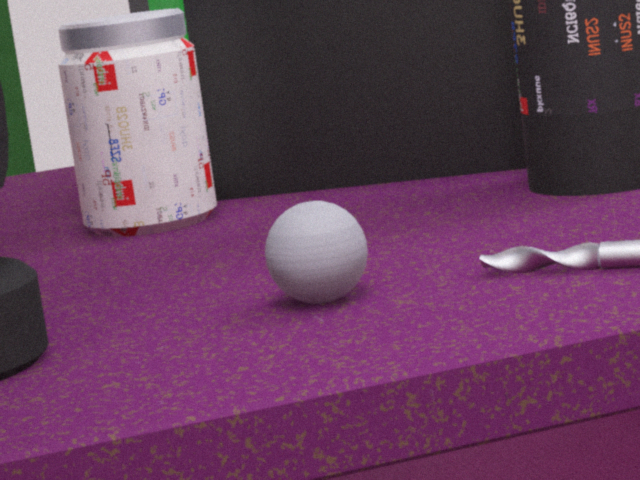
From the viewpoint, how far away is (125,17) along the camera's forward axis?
2.622 feet

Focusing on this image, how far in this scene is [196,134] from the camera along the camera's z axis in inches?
32.10

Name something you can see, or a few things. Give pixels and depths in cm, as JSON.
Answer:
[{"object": "ball", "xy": [316, 252], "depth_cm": 58.6}, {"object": "jar", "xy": [136, 123], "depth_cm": 79.4}]

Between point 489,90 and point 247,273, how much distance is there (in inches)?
9.24

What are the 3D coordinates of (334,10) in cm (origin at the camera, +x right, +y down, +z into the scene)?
(0.8, -12.6, 85.8)

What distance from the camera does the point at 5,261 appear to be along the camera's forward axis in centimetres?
59.0

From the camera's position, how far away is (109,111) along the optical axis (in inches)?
31.25

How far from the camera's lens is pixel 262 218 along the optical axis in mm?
814

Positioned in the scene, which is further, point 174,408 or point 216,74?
point 216,74

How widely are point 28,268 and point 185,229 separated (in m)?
0.238

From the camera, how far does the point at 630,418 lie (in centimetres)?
331.7

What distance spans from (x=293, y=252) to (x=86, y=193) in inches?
10.05

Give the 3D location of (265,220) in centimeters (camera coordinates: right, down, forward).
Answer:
(-2.8, -1.0, 80.7)

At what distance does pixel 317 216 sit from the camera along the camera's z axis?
1.942 ft

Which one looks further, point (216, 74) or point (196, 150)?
point (216, 74)

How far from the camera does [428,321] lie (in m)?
0.559

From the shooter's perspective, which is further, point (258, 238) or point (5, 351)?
point (258, 238)

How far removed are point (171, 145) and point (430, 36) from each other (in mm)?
159
